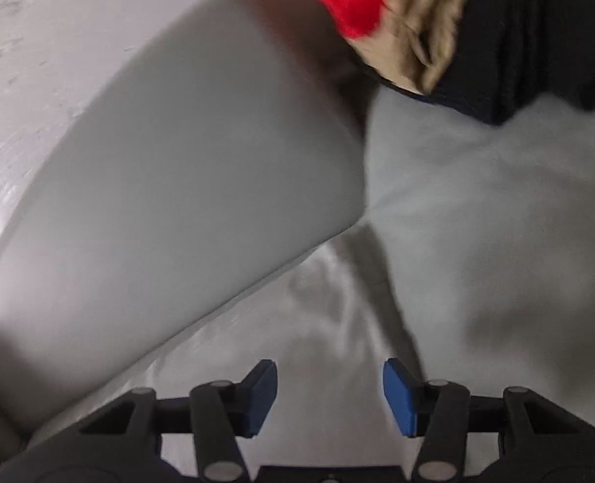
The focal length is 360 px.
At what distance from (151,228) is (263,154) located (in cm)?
13.7

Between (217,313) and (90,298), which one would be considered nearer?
(217,313)

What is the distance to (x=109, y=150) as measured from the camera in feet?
1.09

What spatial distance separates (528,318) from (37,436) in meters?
0.75

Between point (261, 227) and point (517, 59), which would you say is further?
point (261, 227)

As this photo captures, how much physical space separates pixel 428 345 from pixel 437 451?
12.5cm

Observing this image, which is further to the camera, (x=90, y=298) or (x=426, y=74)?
(x=90, y=298)

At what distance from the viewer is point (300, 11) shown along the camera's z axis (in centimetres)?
31.3

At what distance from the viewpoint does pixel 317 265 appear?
0.28 m

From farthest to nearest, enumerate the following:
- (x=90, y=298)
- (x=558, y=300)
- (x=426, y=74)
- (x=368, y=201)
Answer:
1. (x=90, y=298)
2. (x=368, y=201)
3. (x=426, y=74)
4. (x=558, y=300)

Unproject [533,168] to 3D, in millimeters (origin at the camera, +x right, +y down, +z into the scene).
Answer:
(106, -37, 142)

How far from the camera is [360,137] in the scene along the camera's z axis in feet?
1.01

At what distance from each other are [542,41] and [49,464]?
0.24m

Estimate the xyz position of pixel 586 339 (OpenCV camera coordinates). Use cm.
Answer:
(10.0, 3.2, 9.6)

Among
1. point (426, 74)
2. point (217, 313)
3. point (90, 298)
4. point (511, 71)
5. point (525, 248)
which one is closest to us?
point (525, 248)

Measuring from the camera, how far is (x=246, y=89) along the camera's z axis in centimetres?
29.9

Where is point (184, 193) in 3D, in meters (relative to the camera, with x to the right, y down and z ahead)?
(-0.106, -0.047, 0.336)

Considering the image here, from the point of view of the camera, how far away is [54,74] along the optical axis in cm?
38.5

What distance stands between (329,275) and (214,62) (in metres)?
0.21

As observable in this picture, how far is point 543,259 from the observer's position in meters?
0.12

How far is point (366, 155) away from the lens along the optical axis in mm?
292

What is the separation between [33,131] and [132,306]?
12.74 inches

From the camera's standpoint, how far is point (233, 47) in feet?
0.95
